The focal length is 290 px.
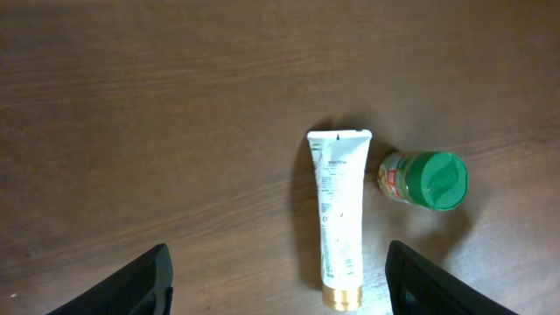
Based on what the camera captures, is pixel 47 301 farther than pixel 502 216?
No

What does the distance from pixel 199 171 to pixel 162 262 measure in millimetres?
246

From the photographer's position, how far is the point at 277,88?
0.35 meters

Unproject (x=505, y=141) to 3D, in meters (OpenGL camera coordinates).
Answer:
(0.360, 0.027, -0.451)

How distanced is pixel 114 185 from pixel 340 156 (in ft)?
0.84

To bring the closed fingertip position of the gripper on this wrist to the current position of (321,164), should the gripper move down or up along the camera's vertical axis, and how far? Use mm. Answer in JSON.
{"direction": "up", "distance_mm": 27}

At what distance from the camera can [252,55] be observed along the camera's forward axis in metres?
0.34

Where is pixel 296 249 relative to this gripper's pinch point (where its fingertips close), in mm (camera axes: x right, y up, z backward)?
(20, -82, -265)

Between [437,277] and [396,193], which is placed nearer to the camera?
[437,277]

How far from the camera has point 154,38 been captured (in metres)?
0.32

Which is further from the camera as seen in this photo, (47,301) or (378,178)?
(378,178)

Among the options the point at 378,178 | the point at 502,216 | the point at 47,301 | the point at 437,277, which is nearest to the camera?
the point at 437,277

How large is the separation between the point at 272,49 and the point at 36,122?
266mm

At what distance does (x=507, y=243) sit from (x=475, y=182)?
4.84 inches

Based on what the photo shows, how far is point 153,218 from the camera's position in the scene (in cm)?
31.6

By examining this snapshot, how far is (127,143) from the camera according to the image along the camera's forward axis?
1.012 feet

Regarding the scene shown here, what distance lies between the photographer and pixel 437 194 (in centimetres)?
31.2

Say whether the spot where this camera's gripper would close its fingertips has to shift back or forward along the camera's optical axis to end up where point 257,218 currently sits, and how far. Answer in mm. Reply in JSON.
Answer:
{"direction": "forward", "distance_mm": 251}

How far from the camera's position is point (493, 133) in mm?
444

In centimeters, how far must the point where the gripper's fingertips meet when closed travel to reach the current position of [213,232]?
25.6

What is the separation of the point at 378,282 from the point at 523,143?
13.24 inches

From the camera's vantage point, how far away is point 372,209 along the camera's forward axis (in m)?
0.39

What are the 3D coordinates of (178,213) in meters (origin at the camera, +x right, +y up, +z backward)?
(-0.117, -0.063, -0.323)

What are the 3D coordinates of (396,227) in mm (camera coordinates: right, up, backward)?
(163, -97, -399)

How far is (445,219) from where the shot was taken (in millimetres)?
421

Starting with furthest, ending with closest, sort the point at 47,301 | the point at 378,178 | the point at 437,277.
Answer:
the point at 378,178, the point at 47,301, the point at 437,277

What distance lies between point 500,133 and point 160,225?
51.7 centimetres
